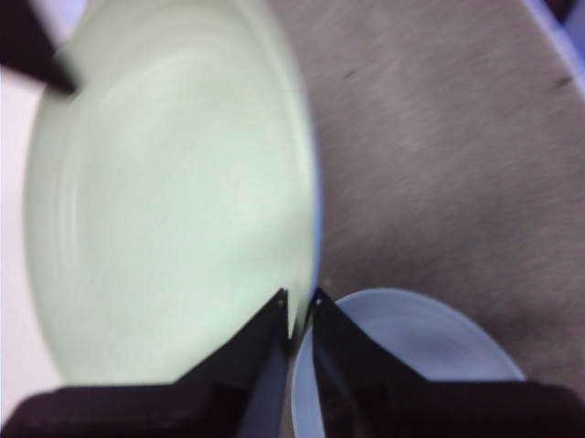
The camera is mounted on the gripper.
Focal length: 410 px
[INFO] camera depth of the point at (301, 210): 0.134 metres.
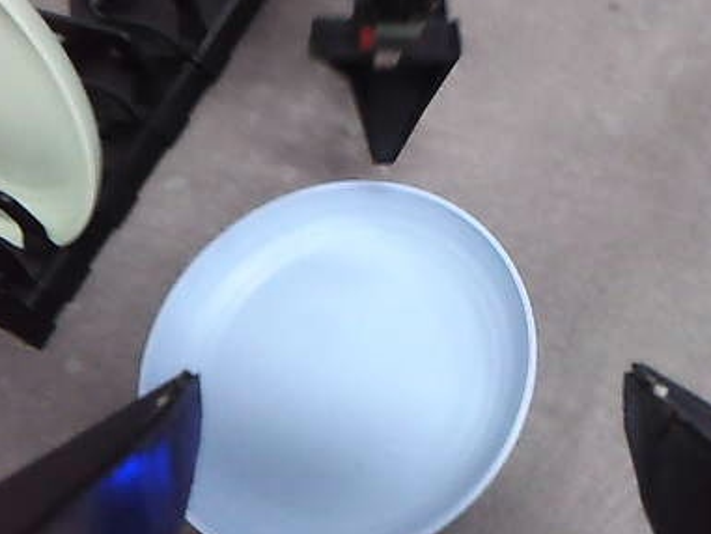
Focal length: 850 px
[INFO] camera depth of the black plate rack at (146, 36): 0.544 metres.
